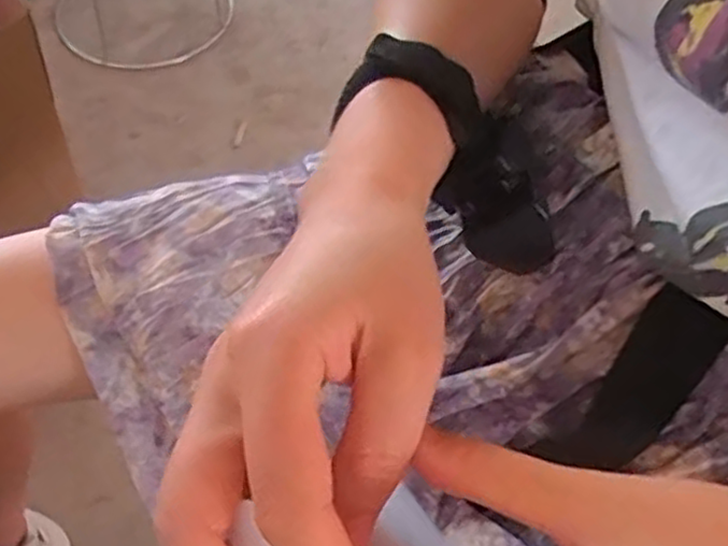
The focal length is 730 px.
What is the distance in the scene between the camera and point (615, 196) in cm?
33.8

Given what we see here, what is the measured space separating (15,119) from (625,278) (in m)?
0.905

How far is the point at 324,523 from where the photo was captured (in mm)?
171

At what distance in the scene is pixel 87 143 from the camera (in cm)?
124.4

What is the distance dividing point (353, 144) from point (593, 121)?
13.9cm

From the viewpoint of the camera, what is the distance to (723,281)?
0.971 ft

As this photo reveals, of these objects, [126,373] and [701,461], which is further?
[126,373]

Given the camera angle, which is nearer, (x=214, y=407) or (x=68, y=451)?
(x=214, y=407)

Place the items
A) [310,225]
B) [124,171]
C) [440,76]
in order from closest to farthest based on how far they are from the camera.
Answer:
[310,225] → [440,76] → [124,171]

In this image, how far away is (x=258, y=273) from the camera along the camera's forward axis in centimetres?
39.1

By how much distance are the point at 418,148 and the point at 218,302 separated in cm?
16.7

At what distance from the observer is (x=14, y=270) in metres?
0.412

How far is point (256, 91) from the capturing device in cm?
136.7

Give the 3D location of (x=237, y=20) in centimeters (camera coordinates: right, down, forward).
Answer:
(-27.6, -53.2, 152.9)

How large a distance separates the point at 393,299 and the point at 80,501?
771 mm

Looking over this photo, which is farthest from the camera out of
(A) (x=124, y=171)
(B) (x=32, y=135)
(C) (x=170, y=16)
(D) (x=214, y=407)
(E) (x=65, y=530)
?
(C) (x=170, y=16)

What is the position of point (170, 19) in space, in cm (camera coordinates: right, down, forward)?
(-41.6, -53.6, 151.1)

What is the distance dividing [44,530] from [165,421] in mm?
493

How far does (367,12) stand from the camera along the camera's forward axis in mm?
1469

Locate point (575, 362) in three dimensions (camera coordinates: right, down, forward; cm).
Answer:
(8.9, 4.0, 33.7)

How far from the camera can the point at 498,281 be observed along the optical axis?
1.134ft

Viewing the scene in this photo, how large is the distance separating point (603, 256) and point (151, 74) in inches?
48.94

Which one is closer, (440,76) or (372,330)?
(372,330)
